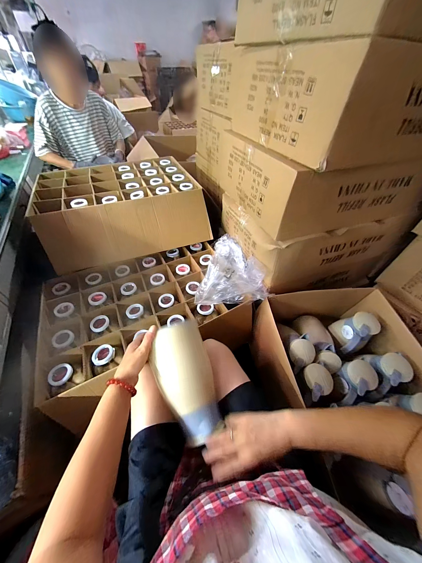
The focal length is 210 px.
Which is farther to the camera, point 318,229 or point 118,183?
point 118,183

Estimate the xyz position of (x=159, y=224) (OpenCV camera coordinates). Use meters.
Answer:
(-0.214, -0.237, 0.868)

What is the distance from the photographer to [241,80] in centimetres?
68.3

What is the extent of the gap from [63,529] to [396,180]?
1.081 metres

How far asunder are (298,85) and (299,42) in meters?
0.072

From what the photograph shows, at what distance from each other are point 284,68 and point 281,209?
0.330 meters

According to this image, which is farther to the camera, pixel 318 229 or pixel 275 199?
pixel 318 229

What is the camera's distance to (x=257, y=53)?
59.0cm

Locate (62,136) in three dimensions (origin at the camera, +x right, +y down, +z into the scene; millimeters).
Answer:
(-806, -787, 1141)

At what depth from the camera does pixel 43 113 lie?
1.053m

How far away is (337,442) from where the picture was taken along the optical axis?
33.6 centimetres

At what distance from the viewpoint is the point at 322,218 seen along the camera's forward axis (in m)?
0.679

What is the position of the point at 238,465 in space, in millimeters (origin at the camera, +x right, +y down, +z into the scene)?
(47, 311, 356)

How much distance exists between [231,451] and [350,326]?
644mm

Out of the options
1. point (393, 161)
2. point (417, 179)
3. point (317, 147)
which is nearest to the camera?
point (317, 147)

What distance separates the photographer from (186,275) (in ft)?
2.810

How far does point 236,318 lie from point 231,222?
1.329 feet

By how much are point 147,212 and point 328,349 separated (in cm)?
83.9

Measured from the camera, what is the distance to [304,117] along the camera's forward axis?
0.496 meters

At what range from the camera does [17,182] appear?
104.5 centimetres

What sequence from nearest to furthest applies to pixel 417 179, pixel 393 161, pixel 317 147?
pixel 317 147 → pixel 393 161 → pixel 417 179

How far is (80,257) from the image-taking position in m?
0.788

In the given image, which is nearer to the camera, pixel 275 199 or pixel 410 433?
pixel 410 433
